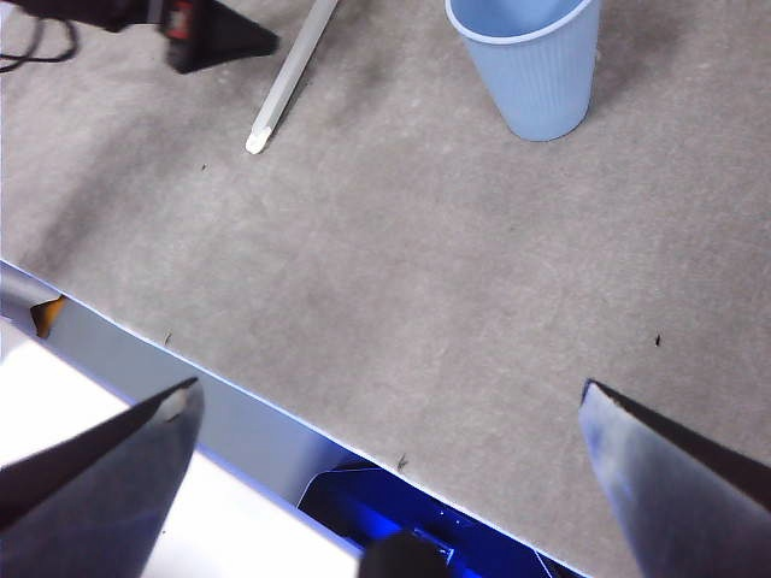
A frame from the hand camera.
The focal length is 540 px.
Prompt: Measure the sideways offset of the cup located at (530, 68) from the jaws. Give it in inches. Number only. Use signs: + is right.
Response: 2.9

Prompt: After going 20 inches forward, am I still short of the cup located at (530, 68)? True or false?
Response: False

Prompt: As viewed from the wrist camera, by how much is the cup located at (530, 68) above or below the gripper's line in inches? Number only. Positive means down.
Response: -3.0

